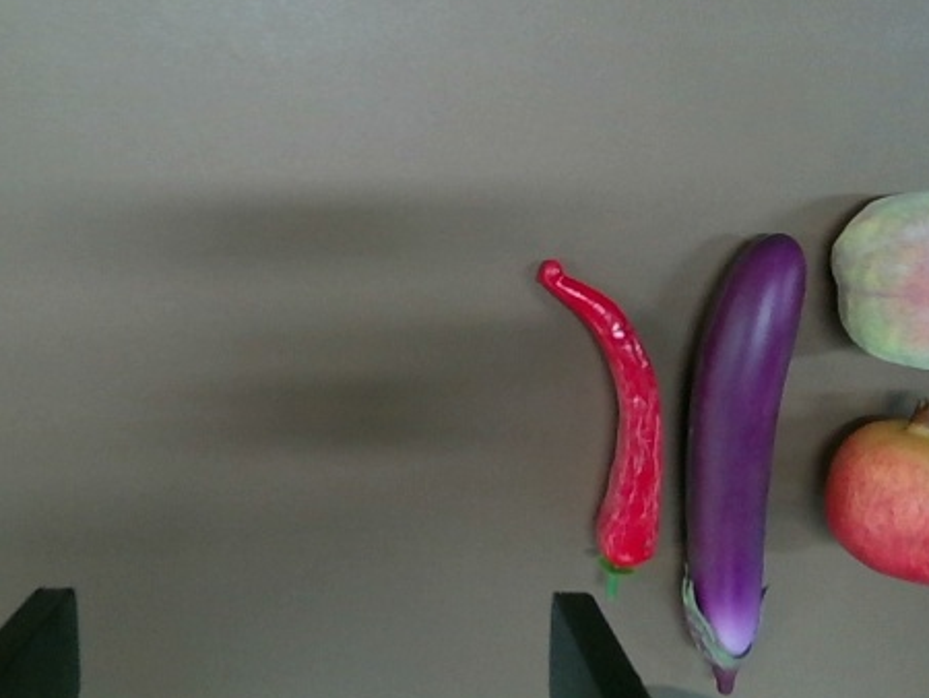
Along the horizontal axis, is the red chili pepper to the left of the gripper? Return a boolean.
False
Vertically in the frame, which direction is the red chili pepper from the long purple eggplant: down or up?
Down.
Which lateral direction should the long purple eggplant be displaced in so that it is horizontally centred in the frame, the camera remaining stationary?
Left.
